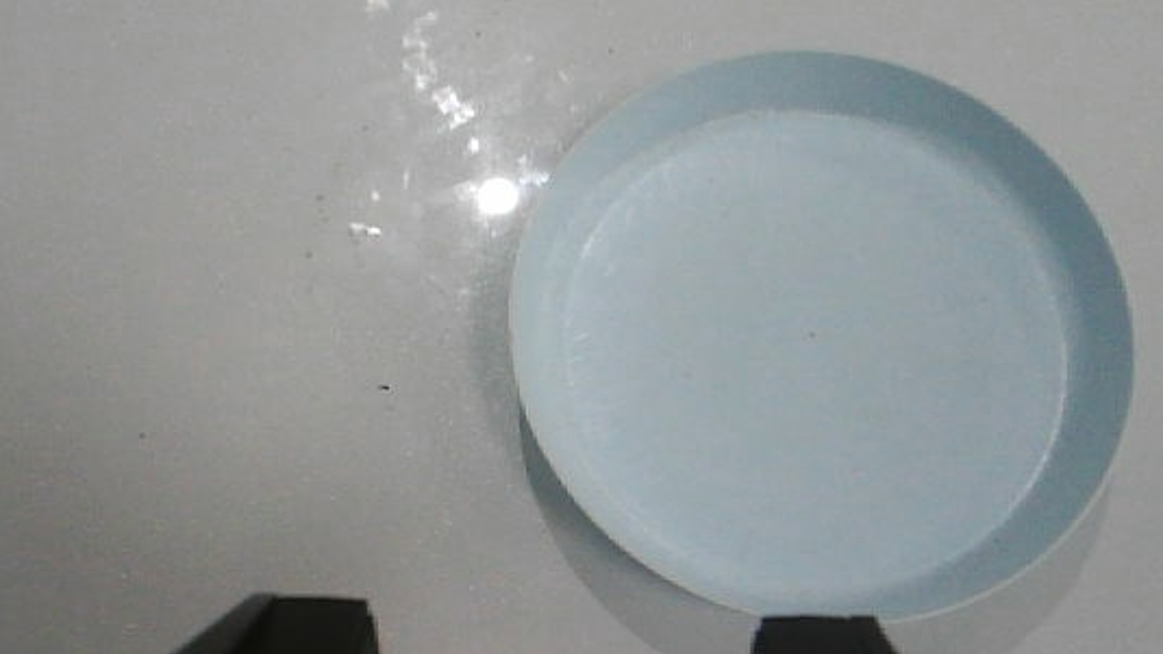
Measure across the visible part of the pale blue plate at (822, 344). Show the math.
True size ≈ 18.9 cm
Opposite edges: (511, 328), (1130, 339)
Size in pixels = √((1130 − 511)² + (339 − 328)²) = 619 px
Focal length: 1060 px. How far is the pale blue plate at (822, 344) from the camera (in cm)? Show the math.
Distance = focal length × true size ÷ size in pixels = 1060 × 18.9 ÷ 619 = 32.4 cm
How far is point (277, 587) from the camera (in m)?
0.313
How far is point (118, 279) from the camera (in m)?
0.341
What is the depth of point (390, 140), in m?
0.356
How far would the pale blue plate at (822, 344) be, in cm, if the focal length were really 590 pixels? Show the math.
Distance = focal length × true size ÷ size in pixels = 590 × 18.9 ÷ 619 = 18.0 cm
